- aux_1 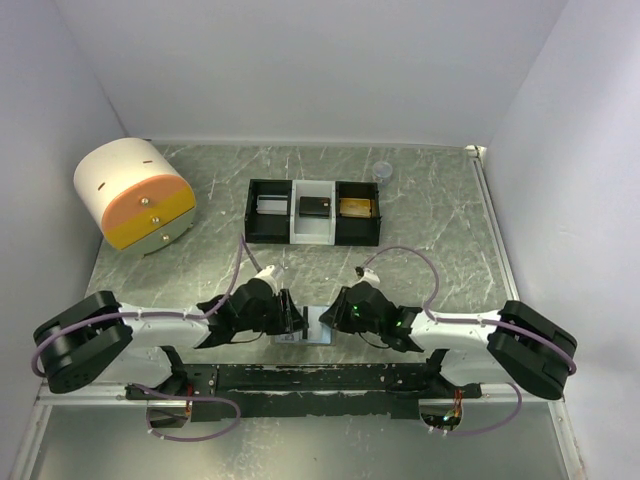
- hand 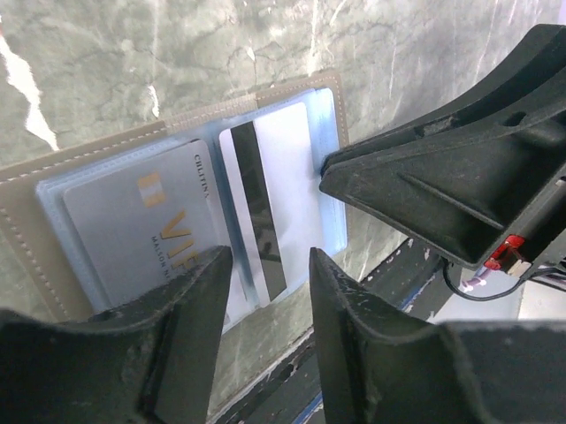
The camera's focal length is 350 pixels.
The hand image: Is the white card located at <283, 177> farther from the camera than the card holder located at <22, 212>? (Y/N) Y
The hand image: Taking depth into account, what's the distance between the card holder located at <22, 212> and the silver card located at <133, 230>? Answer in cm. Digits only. 3.2
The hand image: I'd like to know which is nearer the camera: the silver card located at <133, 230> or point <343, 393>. point <343, 393>
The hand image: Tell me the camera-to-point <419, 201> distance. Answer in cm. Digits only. 15.8
